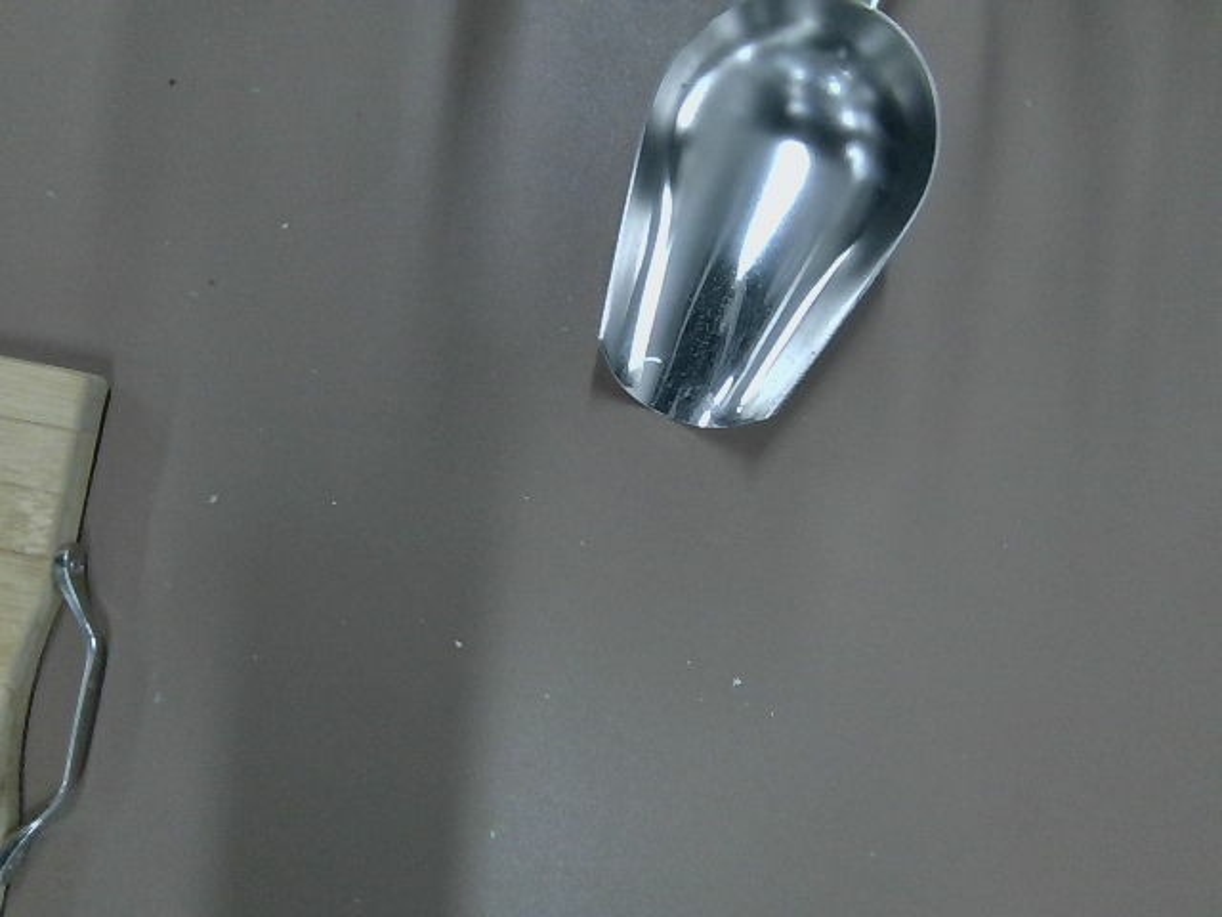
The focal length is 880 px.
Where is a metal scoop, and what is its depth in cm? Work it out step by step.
Location: (774, 213)
Edge pixels: (633, 172), (898, 244)
Size in the image = √((898 - 633)² + (244 - 172)²) = 275 px
Real size ≈ 9.3 cm
Distance = focal length · real size / size in the image = 880 · 9.3 / 275 = 29.8 cm
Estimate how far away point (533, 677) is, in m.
0.32
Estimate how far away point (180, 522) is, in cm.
32.0
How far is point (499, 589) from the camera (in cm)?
32.4
